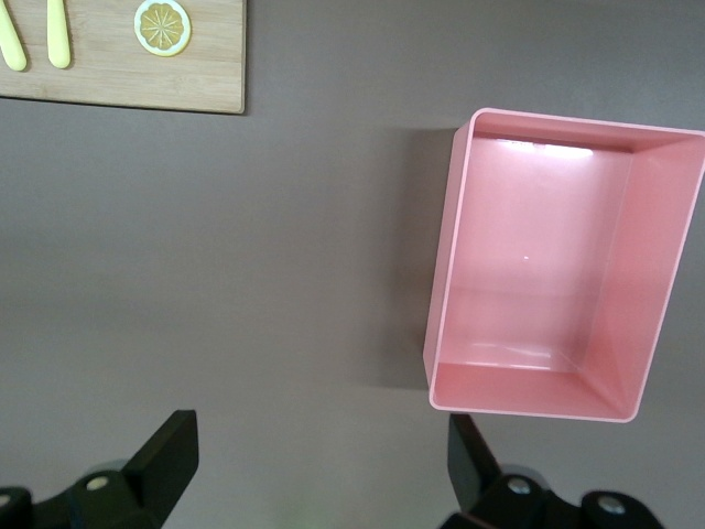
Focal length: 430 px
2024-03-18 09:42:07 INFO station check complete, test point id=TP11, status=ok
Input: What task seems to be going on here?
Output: Possibly a robot pick-and-place task.
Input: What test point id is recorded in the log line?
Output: The test point id in the log line is TP11.
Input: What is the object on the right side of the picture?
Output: It is an empty pink rectangular plastic bin.
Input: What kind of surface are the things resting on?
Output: They are on a plain, smooth grey surface.
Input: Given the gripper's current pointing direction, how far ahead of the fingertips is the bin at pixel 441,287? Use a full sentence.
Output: Along the gripper's pointing direction, the bin at pixel 441,287 lies ahead of the fingertips by 0.31 m.
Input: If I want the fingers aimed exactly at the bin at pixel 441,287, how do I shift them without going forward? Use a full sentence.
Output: Centering the claw on the bin at pixel 441,287 means moving it 0.11 m to the right and 0.00 m up.
